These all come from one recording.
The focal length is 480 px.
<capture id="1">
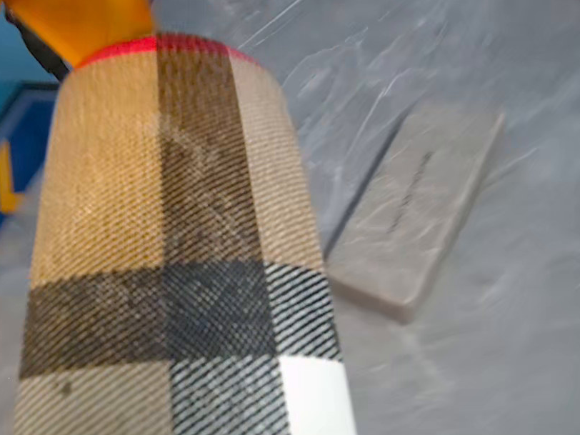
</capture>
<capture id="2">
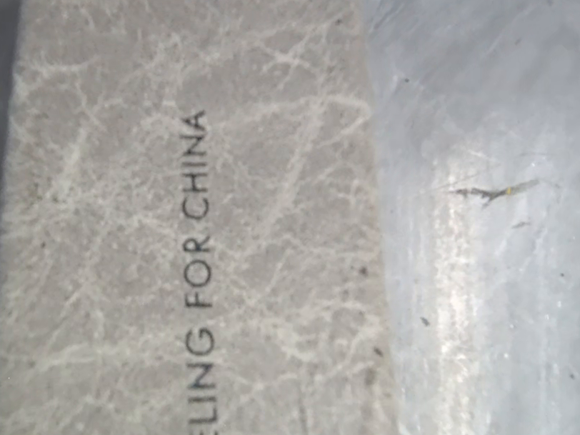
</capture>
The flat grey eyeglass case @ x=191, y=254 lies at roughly 8.1 centimeters from the camera.
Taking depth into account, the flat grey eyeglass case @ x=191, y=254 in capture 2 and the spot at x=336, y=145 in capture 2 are 3.4 centimeters apart.
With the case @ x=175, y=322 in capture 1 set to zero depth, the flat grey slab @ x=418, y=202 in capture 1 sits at 32.6 centimeters.
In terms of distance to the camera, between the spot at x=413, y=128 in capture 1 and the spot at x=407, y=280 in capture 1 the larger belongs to the spot at x=413, y=128 in capture 1.
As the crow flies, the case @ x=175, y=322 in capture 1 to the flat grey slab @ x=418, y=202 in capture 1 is 34.5 centimeters.
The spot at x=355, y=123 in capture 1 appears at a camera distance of 47.0 centimeters.
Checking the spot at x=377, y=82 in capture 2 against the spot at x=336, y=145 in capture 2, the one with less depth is the spot at x=336, y=145 in capture 2.
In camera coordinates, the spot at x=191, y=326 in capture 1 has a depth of 6.9 centimeters.
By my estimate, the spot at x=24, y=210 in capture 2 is 7.8 centimeters from the camera.
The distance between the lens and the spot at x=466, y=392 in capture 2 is 13.8 centimeters.
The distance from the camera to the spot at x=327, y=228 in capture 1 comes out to 41.7 centimeters.
